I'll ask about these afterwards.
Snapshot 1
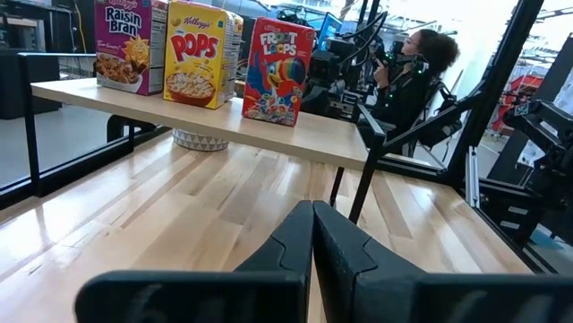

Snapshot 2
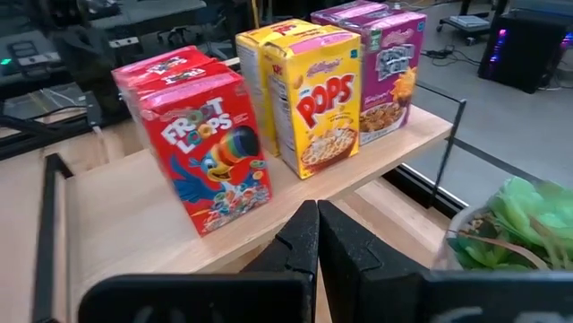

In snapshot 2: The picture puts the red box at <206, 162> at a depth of 8.3 in.
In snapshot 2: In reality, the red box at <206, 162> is 2.8 in wide.
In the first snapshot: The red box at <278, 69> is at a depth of 14.6 in.
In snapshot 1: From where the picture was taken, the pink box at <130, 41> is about 14.4 in away.
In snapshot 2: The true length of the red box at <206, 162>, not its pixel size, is 5.0 in.
